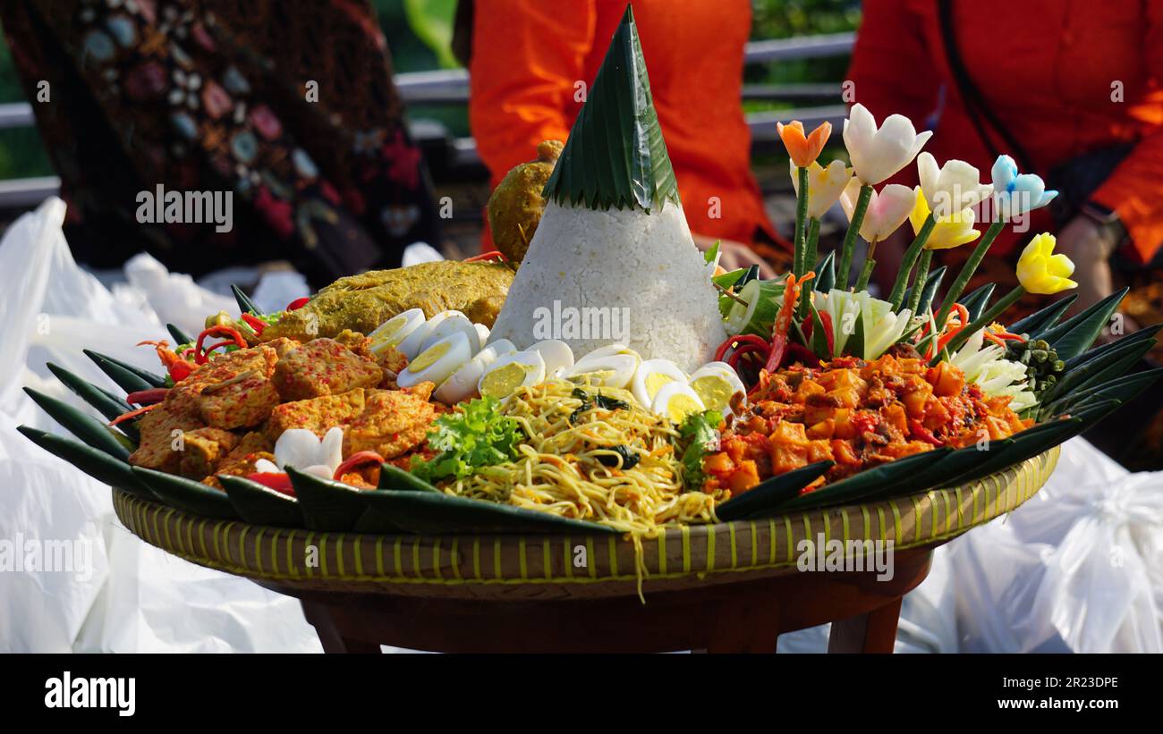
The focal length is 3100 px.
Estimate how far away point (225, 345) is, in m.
2.23
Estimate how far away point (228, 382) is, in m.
2.09
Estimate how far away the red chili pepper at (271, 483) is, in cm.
200.6
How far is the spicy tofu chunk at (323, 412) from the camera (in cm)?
206.1
